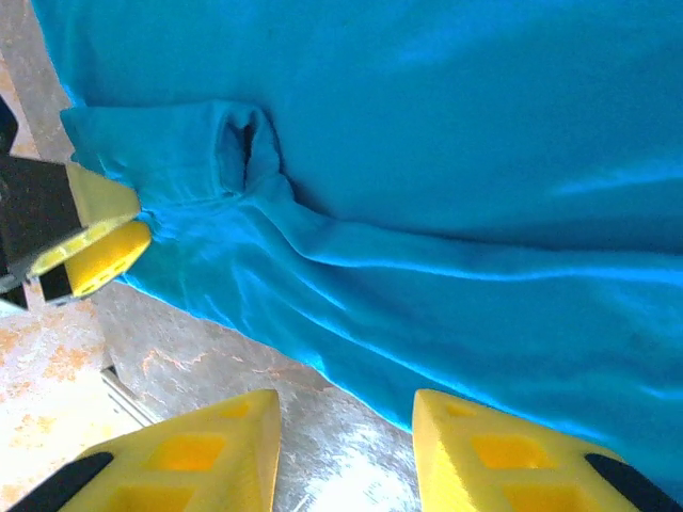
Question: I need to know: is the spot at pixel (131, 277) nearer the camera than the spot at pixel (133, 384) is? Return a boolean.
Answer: True

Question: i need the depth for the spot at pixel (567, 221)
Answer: 12.7 cm

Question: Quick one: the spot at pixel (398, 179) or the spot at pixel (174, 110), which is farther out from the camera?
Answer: The spot at pixel (174, 110)

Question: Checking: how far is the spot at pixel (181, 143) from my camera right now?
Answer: 21.3 cm

